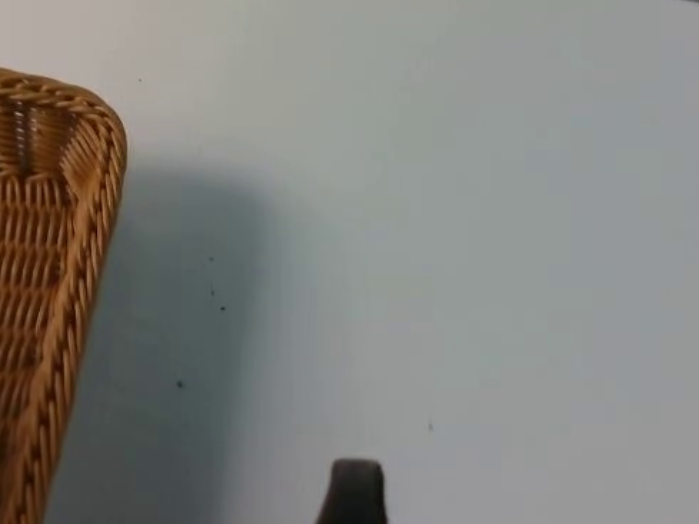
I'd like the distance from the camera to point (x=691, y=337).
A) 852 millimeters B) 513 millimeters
B) 513 millimeters
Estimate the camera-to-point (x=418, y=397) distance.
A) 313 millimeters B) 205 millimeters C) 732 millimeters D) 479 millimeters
D) 479 millimeters
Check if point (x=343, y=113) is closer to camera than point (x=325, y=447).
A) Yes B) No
B) No
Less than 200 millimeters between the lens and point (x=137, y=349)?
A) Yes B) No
B) No
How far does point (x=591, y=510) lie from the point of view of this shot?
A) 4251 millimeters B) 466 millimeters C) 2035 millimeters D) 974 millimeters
B) 466 millimeters
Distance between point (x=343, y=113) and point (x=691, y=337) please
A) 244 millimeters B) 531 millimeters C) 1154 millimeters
A) 244 millimeters
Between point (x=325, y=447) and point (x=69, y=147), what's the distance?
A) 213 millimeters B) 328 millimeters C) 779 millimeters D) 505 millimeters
A) 213 millimeters
